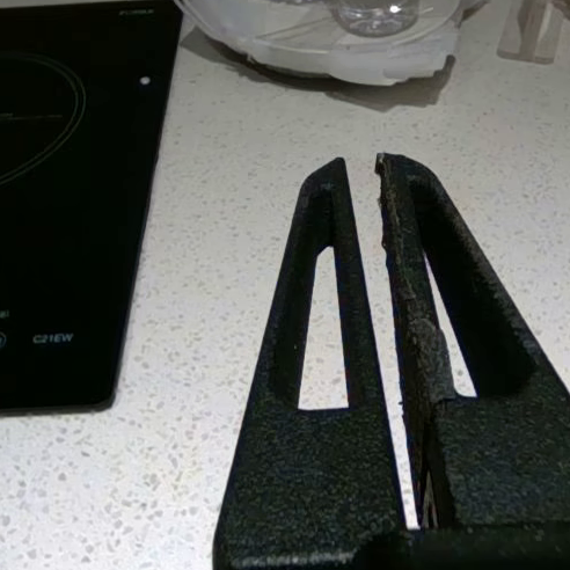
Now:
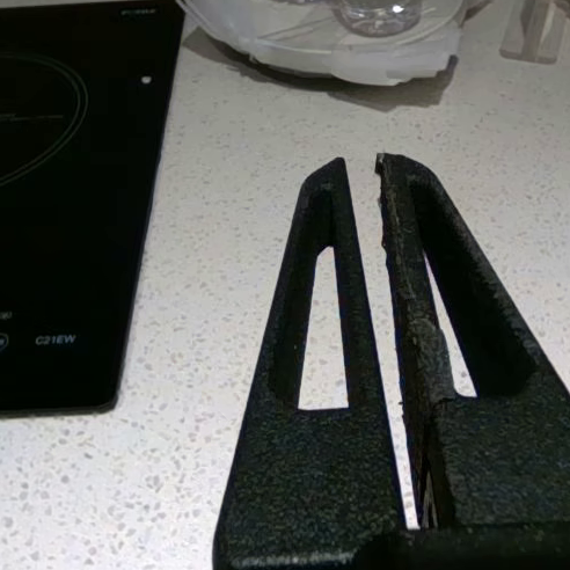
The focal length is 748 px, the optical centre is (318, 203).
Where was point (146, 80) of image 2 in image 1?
[145, 81]
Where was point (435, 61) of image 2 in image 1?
[432, 61]
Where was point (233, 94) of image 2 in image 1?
[231, 94]
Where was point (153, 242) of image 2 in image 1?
[151, 241]
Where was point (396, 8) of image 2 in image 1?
[394, 8]
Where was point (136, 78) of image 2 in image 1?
[134, 78]
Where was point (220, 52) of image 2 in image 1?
[218, 52]
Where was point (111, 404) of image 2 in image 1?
[109, 403]
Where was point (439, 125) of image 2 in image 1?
[436, 125]
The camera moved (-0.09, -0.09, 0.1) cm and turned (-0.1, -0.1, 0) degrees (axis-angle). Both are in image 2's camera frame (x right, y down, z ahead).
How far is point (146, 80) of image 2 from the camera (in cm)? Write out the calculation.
Same point in image 1: (145, 81)
Lens distortion: small
Without the rotation = (145, 81) rotated by (0.1, 0.1, 0) degrees = (146, 80)
Parallax in x = 146 - 146 = 0 px, too small to triangulate
Depth ~ 56.2 cm
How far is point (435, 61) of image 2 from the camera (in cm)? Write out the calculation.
Same point in image 1: (432, 61)
Lens distortion: small
Without the rotation = (432, 61) rotated by (0.1, 0.1, 0) degrees = (433, 60)
Parallax in x = 433 - 435 = -2 px, too small to triangulate
Depth ~ 50.2 cm
